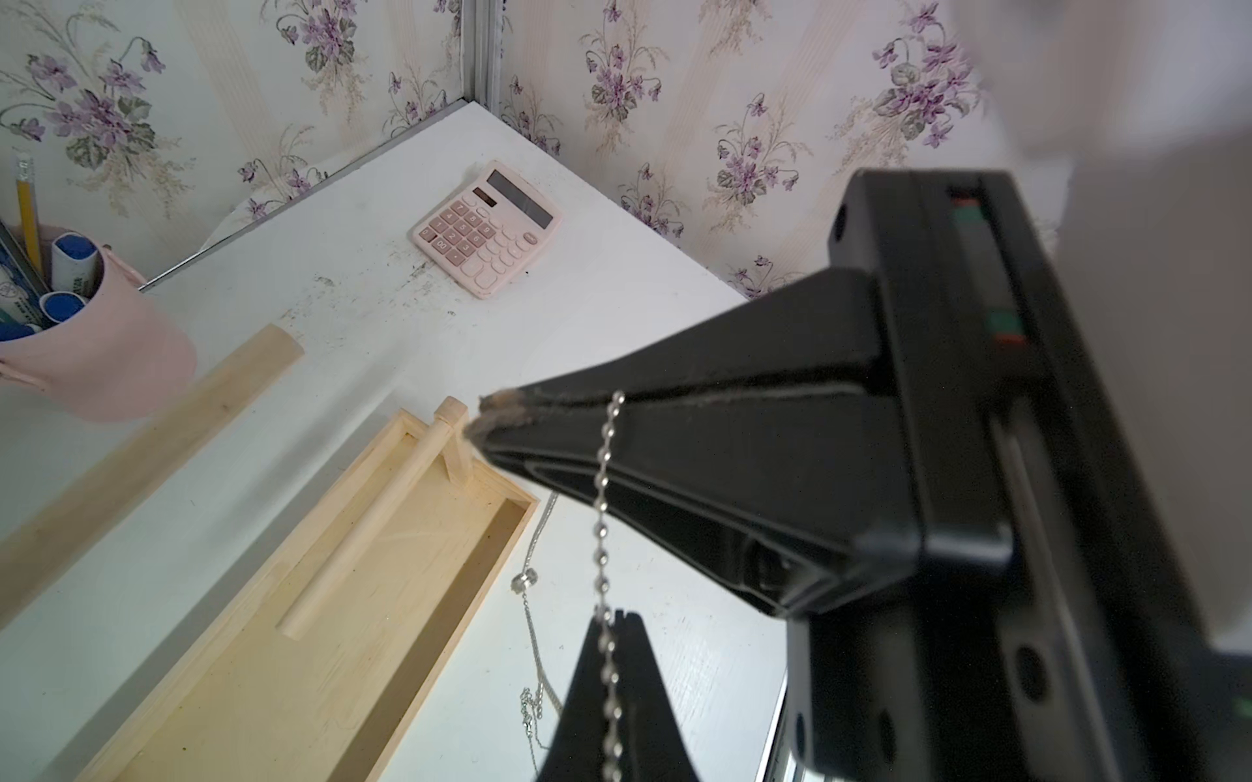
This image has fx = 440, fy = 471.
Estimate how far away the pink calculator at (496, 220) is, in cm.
54.9
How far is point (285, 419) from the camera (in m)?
0.401
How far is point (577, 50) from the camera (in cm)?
59.3
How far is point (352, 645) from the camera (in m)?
0.344
